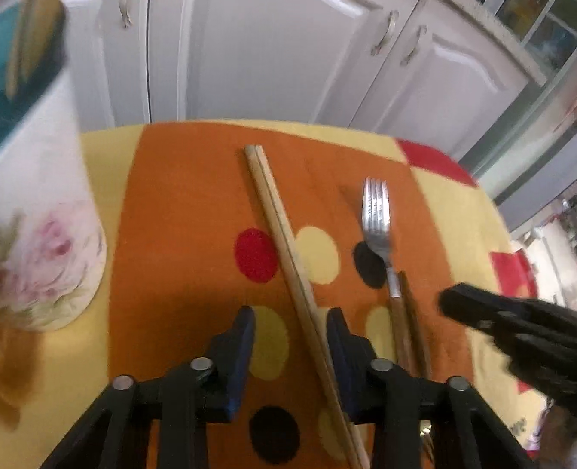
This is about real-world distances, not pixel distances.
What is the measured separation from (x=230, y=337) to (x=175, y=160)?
14.6 cm

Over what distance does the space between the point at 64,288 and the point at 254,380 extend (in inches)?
4.22

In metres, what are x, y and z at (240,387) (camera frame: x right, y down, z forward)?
(-0.016, 0.049, 0.075)

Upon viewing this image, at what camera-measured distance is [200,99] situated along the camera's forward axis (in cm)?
46.0

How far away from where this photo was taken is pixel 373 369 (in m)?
0.073

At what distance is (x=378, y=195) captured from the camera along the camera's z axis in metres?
0.204

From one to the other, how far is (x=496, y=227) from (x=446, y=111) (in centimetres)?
44.4

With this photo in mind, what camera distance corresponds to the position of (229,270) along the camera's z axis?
152 mm

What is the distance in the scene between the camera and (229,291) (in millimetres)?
146

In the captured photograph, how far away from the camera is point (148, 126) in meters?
0.193

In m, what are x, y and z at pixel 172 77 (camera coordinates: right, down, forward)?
(-0.214, -0.298, 0.398)

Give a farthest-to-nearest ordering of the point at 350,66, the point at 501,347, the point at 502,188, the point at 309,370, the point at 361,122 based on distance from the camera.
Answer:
the point at 502,188
the point at 361,122
the point at 350,66
the point at 309,370
the point at 501,347

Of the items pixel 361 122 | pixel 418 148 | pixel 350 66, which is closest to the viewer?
pixel 418 148

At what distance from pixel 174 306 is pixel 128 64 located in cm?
46.7

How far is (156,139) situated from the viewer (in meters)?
0.188

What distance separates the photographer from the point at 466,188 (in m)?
0.281

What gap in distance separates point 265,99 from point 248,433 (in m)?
0.538

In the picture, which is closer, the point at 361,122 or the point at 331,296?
the point at 331,296

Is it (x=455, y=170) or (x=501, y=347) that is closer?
(x=501, y=347)

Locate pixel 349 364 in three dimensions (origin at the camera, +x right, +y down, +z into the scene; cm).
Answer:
(2.0, 4.2, 7.8)

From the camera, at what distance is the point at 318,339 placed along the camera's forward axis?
13.9cm

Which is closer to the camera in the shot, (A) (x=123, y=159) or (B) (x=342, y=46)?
(A) (x=123, y=159)

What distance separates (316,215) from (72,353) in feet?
0.607
